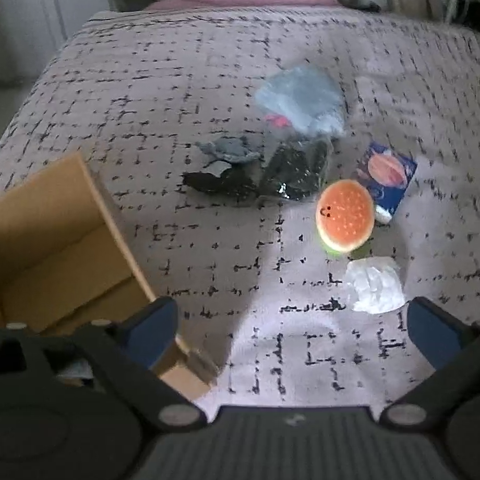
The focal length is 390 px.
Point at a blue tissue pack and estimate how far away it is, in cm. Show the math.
Pixel: (386, 172)
Endpoints: (356, 171), (404, 194)
Span in pixels = sqrt((404 - 356)^2 + (194 - 171)^2) = 53 px
True span ≈ 5.0 cm
Distance from the camera = focal length * true span / span in pixels = 390 * 5.0 / 53 = 36.8 cm
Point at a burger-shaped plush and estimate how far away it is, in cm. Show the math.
Pixel: (346, 205)
Endpoints: (345, 179), (345, 253)
Span in pixels = 253 - 179 = 74 px
True span ≈ 6.1 cm
Distance from the camera = focal length * true span / span in pixels = 390 * 6.1 / 74 = 32.1 cm
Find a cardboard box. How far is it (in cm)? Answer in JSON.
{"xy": [44, 257], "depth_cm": 30.9}
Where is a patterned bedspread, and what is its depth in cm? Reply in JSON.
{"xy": [137, 87], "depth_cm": 46.9}
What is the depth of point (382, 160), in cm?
36.2
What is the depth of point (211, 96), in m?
0.468
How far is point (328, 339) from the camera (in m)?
0.292
